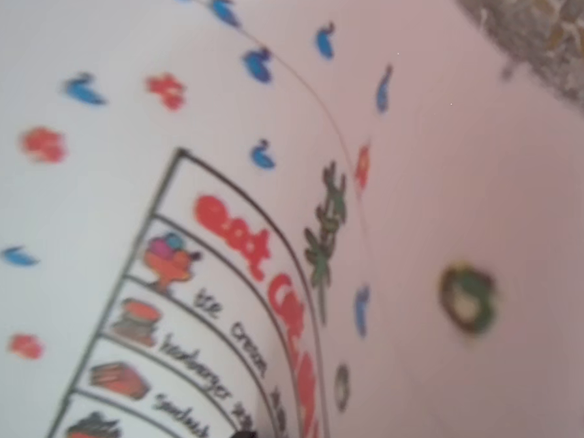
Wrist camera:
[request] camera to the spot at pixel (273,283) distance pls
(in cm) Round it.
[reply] 10 centimetres.
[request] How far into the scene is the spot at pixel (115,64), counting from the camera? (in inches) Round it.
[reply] 4 inches.
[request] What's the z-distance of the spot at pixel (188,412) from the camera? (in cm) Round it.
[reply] 12 centimetres.
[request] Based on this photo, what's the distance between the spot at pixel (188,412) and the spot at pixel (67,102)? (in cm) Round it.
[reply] 7 centimetres.
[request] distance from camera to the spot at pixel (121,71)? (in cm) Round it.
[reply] 10 centimetres.
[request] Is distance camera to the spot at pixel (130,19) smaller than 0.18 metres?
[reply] Yes.
